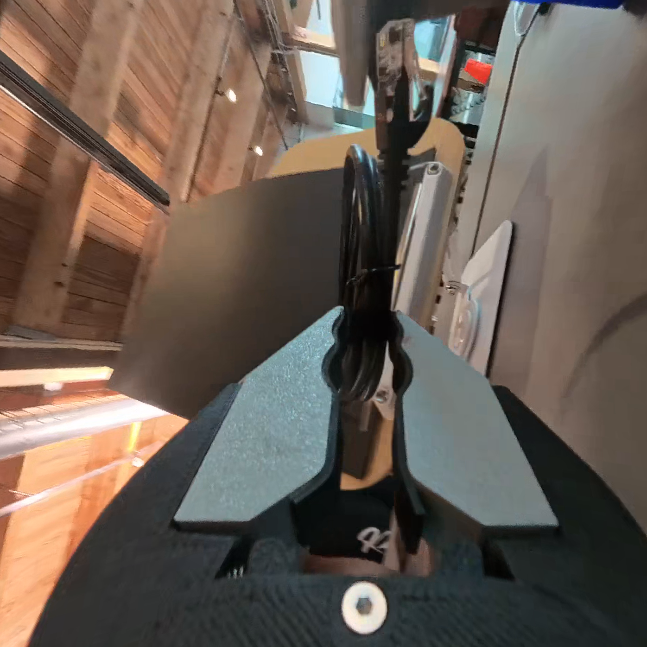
[INFO] lens-to-spot at [411, 86] distance (inches): 5
[INFO] measured depth of the spot at [211, 33] (inches): 179
[INFO] the spot at [102, 319] distance from lens (inches): 158
[INFO] the spot at [519, 39]/the spot at [588, 273] farther from lens: spot at [519, 39]
[INFO] range to the spot at [70, 495] (inches): 158
